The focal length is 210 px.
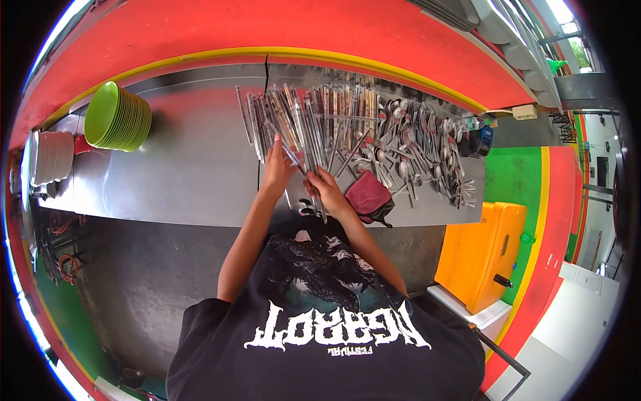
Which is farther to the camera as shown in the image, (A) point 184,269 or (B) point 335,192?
(A) point 184,269

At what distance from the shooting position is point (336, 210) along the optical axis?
0.451 metres

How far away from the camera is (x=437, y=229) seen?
1.750 metres

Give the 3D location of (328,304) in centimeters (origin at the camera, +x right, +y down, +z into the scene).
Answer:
(1.4, 13.7, 24.7)

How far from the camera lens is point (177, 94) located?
1.684 feet

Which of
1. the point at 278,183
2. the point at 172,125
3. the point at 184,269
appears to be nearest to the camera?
the point at 278,183

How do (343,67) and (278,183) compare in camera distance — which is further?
(343,67)

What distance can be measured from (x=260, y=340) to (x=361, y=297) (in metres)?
0.155

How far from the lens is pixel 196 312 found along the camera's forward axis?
0.258m

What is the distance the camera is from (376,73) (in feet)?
1.845

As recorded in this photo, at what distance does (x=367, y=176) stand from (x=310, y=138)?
20.8 cm

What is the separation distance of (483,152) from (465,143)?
0.103m

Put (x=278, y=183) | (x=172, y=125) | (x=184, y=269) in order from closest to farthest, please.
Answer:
(x=278, y=183), (x=172, y=125), (x=184, y=269)

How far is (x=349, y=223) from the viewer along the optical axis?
1.466 feet

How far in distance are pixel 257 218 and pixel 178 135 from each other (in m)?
0.446

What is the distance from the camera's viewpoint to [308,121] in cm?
57.2

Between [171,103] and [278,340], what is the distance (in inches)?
30.00

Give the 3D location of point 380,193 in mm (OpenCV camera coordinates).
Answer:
(189, -23, 610)

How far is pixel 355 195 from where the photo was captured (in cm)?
61.3

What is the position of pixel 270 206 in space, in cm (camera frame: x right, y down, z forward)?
(-9.8, 1.0, 40.7)

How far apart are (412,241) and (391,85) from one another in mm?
1456

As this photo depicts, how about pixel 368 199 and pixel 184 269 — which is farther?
pixel 184 269

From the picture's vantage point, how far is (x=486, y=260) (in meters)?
1.135
